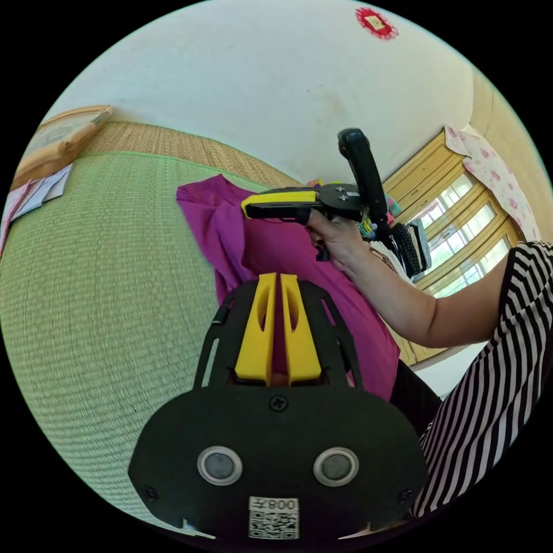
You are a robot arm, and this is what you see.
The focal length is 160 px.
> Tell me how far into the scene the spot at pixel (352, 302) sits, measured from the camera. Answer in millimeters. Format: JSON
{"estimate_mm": 471}
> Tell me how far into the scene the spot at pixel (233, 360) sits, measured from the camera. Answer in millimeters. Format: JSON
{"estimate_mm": 66}
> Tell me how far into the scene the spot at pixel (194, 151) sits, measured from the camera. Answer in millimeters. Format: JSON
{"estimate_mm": 378}
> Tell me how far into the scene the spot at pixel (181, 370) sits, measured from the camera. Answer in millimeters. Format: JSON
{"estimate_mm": 142}
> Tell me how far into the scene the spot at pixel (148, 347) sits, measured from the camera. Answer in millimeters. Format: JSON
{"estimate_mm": 131}
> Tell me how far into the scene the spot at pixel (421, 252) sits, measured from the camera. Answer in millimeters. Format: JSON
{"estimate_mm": 1041}
